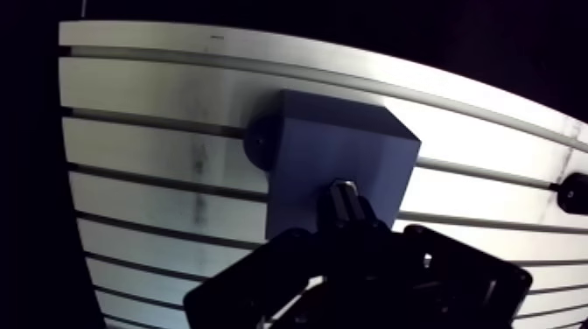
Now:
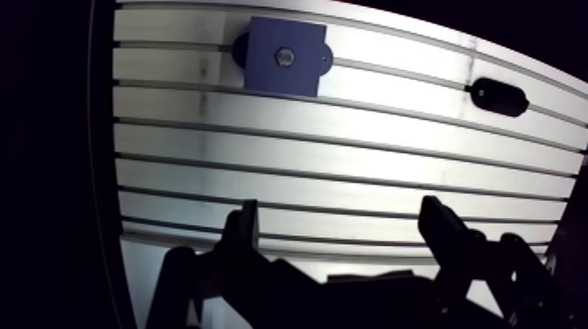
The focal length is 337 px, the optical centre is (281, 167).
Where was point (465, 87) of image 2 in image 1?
[551, 186]
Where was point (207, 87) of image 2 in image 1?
[205, 188]
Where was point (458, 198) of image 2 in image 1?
hidden
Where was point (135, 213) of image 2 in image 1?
[116, 313]
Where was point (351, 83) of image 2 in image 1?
[420, 190]
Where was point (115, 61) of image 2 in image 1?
[67, 137]
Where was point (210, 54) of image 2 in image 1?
[208, 139]
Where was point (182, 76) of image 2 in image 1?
[166, 169]
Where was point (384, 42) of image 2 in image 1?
[475, 131]
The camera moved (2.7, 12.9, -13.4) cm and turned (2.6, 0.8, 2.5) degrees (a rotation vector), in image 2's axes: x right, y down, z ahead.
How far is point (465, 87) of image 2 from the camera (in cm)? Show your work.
Match in image 1: (551, 186)
Lens distortion: too large to triangulate
Depth by eye ≈ 40.5 cm
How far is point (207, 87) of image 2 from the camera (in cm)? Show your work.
Match in image 1: (205, 188)
Lens distortion: small
Without the rotation = (205, 188) rotated by (-2.6, -0.8, -2.5) degrees = (201, 207)
Parallax in y = 207 - 87 = 120 px
Pixels from centre = 207 - 167 = 40 px
Depth = (focal length * move down - pixels from centre * move ahead) / parallax = (337 * 12.9 - 40 * (-13.4)) / 120 = (4347.3 - (-536)) / 120 = 4883.3 / 120 = 40.7 cm
